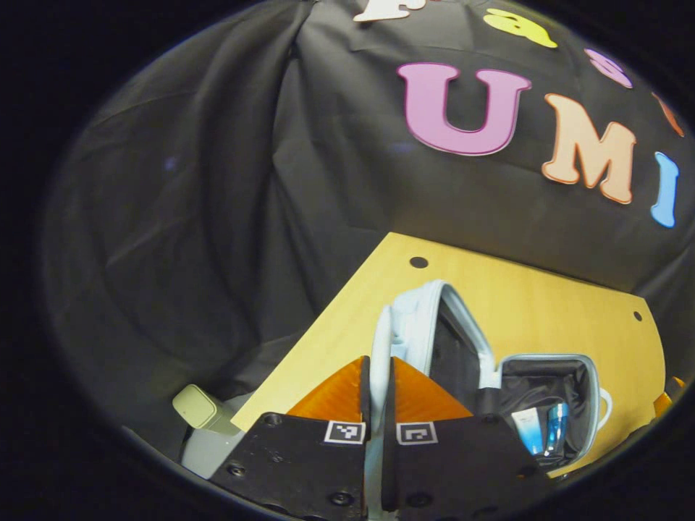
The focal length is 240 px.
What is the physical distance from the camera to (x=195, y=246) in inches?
20.60

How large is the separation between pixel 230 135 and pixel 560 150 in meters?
0.841

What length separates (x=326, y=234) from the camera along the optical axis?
0.805m

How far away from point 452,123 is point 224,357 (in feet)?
3.515

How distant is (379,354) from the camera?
0.122 meters

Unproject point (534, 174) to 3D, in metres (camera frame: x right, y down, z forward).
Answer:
(0.439, -0.247, 0.386)

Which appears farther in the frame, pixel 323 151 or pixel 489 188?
pixel 323 151

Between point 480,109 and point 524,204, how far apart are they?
29.6 cm

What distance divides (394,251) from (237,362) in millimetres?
750

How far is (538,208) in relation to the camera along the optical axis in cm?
43.0

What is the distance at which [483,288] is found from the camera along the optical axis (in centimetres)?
49.7

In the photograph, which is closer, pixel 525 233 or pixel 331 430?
pixel 331 430

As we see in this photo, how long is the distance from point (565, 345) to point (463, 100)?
68.1cm

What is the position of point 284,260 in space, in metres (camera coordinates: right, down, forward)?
(-0.228, -0.002, 0.819)

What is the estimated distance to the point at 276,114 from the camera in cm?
57.4

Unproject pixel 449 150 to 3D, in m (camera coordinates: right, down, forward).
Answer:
(0.238, -0.311, 0.470)

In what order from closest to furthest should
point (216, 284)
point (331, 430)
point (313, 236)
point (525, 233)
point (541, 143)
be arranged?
point (331, 430) < point (541, 143) < point (525, 233) < point (216, 284) < point (313, 236)

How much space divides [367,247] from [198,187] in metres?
0.588

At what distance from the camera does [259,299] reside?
0.788 metres

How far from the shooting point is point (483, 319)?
0.417m

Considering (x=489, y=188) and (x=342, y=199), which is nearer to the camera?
(x=489, y=188)

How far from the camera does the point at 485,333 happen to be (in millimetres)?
385

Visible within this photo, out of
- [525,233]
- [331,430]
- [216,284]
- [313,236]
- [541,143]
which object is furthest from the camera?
[313,236]
